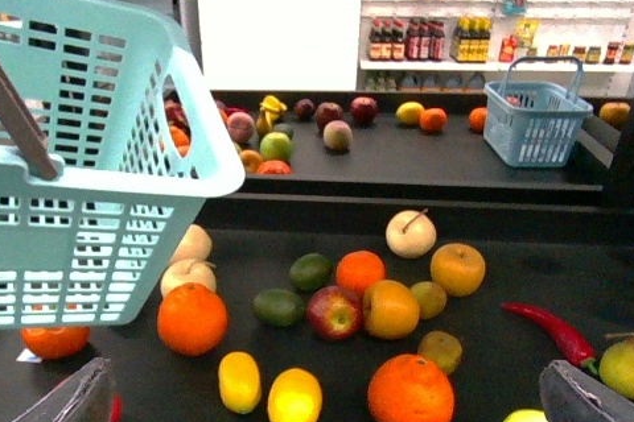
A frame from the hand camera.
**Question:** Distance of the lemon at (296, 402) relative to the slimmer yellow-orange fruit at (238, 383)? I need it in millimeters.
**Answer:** 80 mm

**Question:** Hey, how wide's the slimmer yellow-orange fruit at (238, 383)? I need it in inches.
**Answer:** 2.1 in

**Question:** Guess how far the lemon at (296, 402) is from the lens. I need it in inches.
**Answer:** 24.0 in

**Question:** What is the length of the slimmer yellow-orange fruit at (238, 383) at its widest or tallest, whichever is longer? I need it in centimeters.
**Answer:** 7.8 cm

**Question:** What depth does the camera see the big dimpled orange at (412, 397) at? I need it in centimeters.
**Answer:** 58.3 cm

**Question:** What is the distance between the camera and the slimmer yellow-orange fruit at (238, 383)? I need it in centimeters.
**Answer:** 64.4 cm

